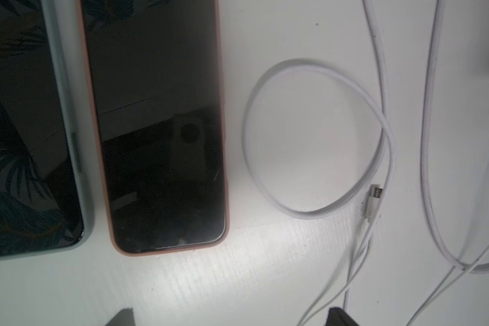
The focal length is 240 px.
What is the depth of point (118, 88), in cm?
13.2
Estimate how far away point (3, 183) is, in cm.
12.8
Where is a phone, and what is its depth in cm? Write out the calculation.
Location: (148, 12)
Endpoints: (93, 115), (221, 99)
Size in the image = √((221 − 93)² + (115 − 99)²) = 129 px
Actual size ≈ 7.2 cm
Depth = focal length × actual size / size in the image = 240 × 7.2 / 129 = 13.4 cm
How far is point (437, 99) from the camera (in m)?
0.18
